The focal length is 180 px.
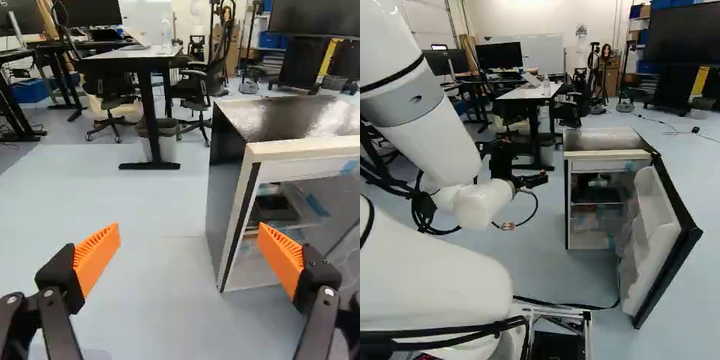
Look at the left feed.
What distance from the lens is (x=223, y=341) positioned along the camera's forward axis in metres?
0.71

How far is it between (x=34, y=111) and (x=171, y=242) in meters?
3.84

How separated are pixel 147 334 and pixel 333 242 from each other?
2.792 feet

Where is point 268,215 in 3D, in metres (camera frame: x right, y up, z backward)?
(0.392, -0.157, -0.763)

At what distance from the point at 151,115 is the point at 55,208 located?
100.7 centimetres

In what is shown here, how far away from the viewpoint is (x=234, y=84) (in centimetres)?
436.0

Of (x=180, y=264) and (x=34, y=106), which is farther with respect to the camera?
(x=34, y=106)

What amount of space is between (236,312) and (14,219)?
5.310ft

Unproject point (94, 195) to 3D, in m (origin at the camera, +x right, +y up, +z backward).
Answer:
(-0.692, -0.127, -1.484)

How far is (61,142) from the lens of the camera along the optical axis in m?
2.30

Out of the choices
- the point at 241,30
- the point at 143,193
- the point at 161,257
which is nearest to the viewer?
the point at 161,257

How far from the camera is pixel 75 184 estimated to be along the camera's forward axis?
5.288 feet

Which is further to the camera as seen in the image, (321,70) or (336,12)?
(321,70)

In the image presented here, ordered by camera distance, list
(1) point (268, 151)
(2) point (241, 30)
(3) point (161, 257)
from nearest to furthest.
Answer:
(1) point (268, 151), (3) point (161, 257), (2) point (241, 30)

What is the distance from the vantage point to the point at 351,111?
513 mm

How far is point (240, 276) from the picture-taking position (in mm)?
884

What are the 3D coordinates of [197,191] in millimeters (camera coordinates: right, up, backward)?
(143, -95, -1433)

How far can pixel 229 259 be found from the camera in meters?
0.65

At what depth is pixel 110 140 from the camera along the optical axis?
2.26 meters

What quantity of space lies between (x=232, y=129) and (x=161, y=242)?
84.6cm

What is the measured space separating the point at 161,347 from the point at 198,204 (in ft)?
2.69

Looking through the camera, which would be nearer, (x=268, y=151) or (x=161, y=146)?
(x=268, y=151)

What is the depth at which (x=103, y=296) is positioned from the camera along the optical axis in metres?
0.89
